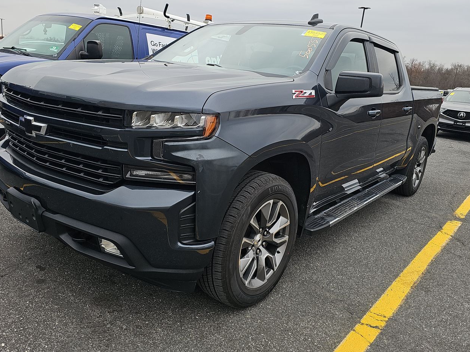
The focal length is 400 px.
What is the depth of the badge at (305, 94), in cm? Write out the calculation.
Opposite edges: (292, 94), (315, 94)
Physical size ≈ 13.3 cm
Size in pixels = 315 - 292 = 23 px
Depth = focal length · physical size / size in pixels = 400 · 13.3 / 23 = 231.3 cm
